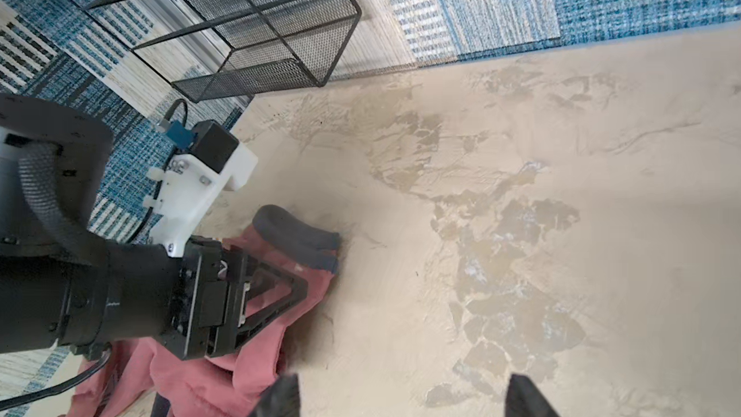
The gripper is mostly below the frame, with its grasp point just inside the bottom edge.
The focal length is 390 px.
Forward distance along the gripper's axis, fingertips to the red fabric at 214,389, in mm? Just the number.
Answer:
160
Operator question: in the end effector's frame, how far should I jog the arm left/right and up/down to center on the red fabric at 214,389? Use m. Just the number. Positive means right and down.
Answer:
(-0.157, 0.211)
